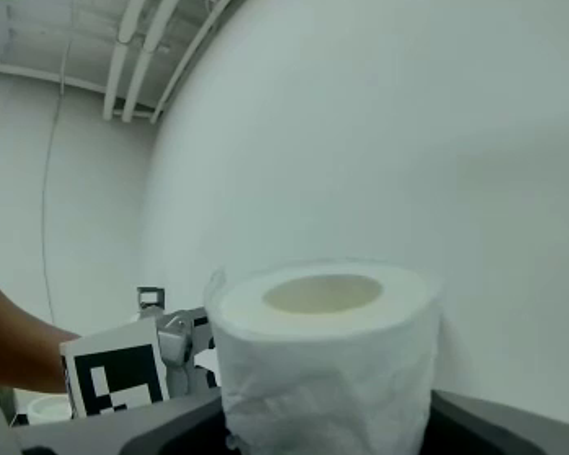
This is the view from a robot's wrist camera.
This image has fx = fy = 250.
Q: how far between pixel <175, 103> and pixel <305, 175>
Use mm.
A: About 1928 mm apart.
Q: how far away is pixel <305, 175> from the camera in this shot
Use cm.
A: The depth is 42 cm.
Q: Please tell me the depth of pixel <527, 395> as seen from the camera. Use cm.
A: 12 cm, roughly.
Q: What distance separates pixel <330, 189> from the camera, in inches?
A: Approximately 15 in.
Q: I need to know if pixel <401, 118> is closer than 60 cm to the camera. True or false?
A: true
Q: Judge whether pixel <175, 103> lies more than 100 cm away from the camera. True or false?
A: true
